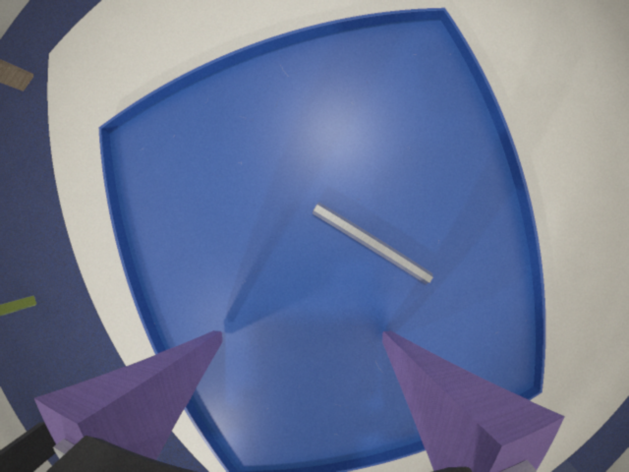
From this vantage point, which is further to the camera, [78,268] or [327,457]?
[78,268]

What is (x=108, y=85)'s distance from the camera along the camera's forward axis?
16.0 cm

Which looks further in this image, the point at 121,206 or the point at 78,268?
the point at 78,268

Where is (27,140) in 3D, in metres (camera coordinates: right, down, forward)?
(-2.041, -0.680, 1.038)

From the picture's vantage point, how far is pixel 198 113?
6.07 inches

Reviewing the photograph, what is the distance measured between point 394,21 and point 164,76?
6.80 inches

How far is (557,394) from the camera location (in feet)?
0.50

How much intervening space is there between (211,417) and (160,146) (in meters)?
0.20

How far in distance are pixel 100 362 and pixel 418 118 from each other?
1.75 metres

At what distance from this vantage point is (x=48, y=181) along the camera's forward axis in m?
1.03

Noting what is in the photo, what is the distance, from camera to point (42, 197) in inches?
40.98

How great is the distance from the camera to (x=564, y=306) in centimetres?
14.9

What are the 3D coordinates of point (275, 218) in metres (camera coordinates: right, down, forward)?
(-0.022, -0.010, 0.155)

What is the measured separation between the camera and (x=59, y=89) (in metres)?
0.16

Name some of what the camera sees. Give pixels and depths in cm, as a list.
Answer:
- tray (297, 278): 15.6 cm

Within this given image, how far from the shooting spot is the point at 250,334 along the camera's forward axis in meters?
0.16

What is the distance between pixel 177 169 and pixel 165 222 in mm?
36
